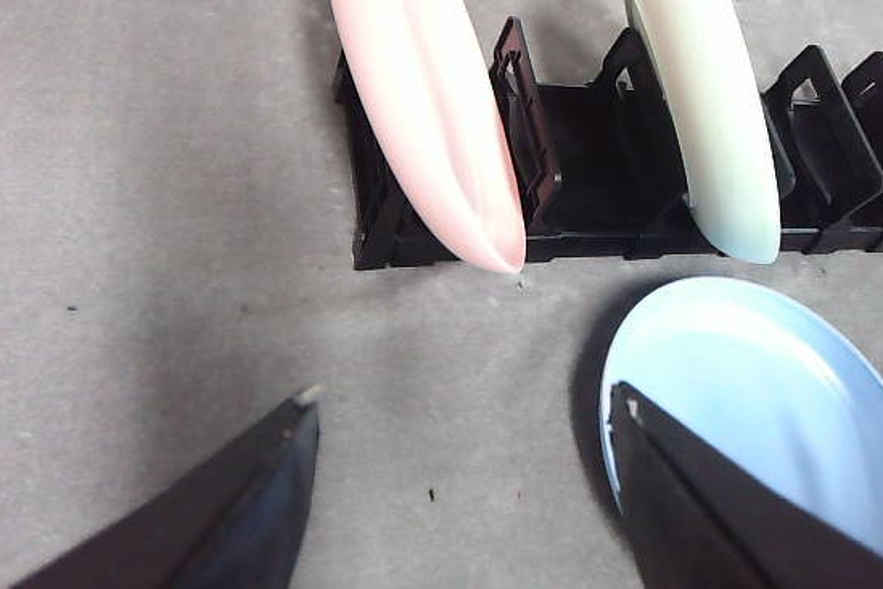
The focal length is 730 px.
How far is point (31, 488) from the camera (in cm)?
28.8
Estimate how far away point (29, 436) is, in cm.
29.7
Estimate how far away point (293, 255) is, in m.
0.368
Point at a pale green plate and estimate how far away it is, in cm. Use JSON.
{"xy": [703, 71], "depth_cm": 29.9}
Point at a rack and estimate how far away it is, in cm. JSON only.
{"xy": [583, 168], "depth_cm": 44.4}
